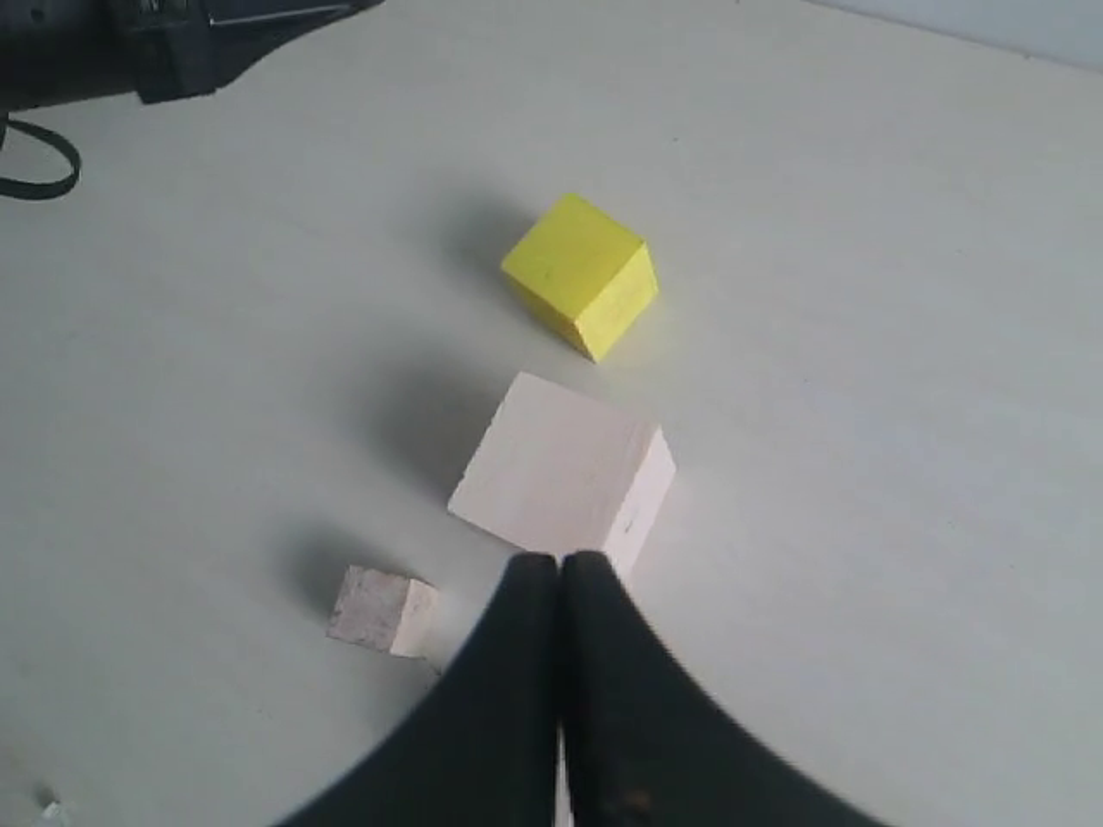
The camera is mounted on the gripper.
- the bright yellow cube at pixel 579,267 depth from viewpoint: 47.2 cm.
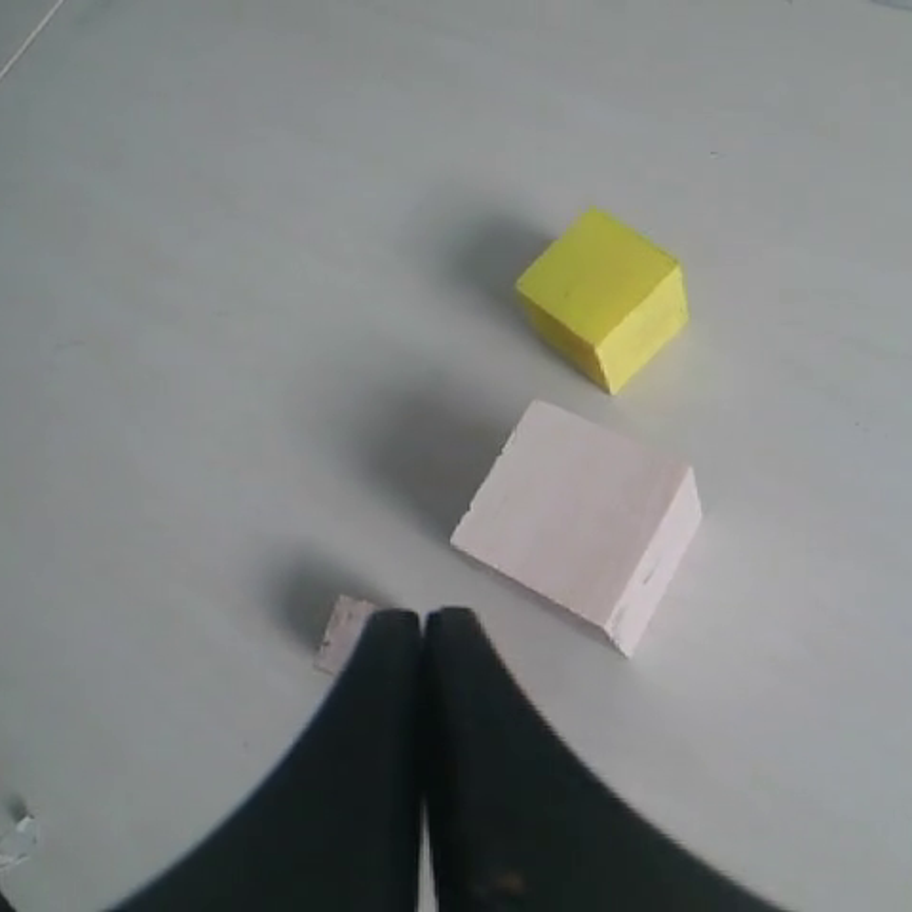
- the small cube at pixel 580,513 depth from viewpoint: 41.3 cm.
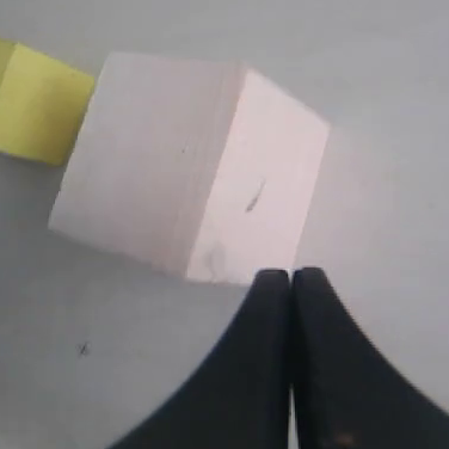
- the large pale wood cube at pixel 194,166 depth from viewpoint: 22.4 cm.
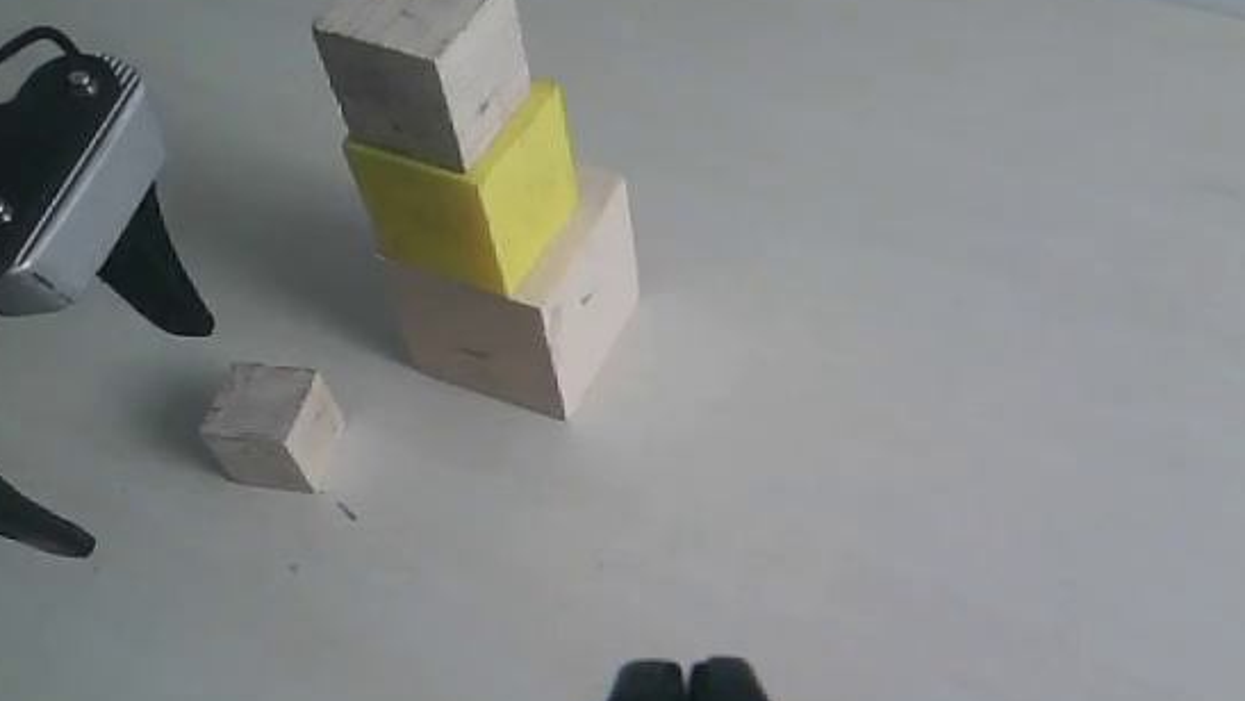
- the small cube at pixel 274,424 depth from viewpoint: 47.3 cm.
